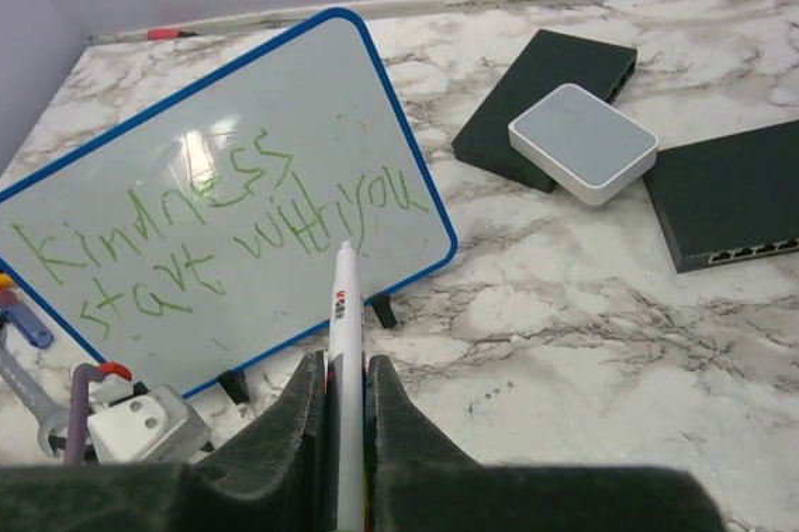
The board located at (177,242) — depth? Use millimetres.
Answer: 399mm
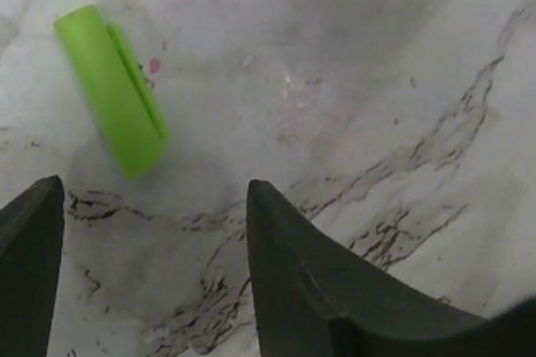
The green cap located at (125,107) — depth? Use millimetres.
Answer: 157mm
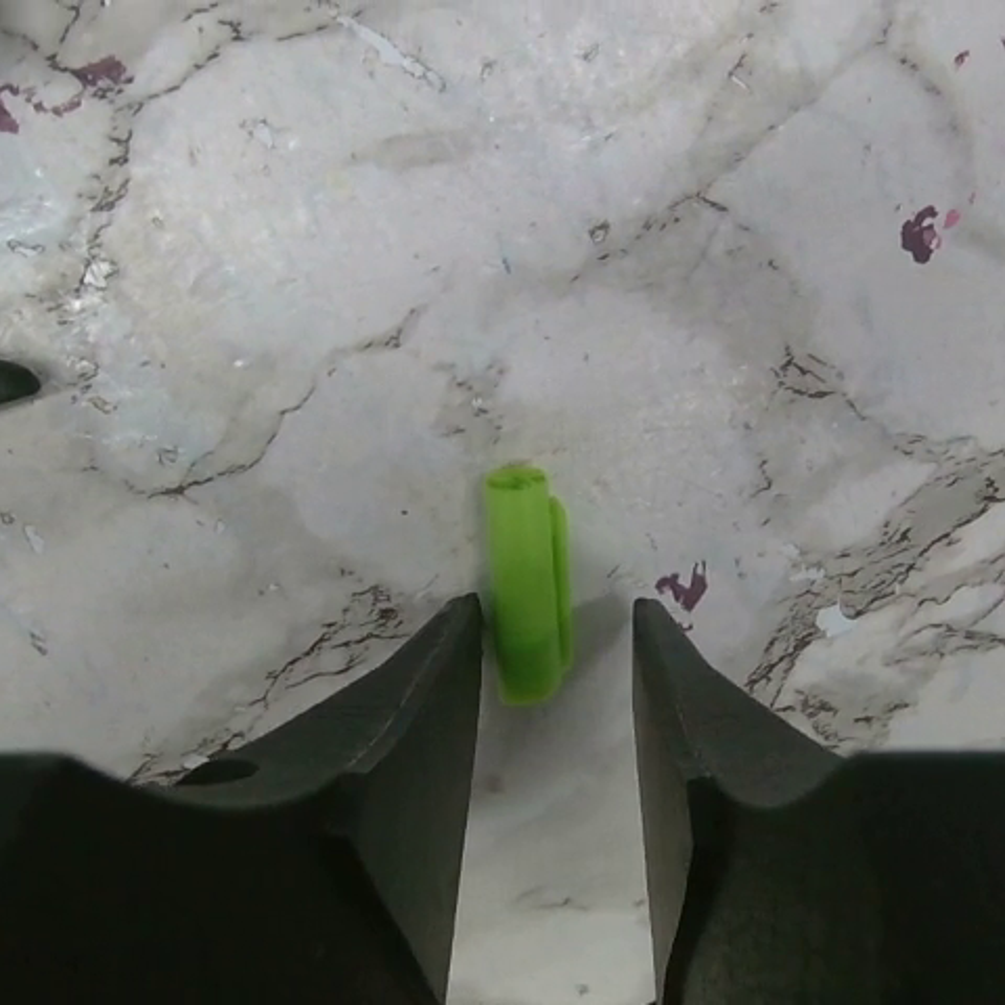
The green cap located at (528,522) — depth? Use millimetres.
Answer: 142mm
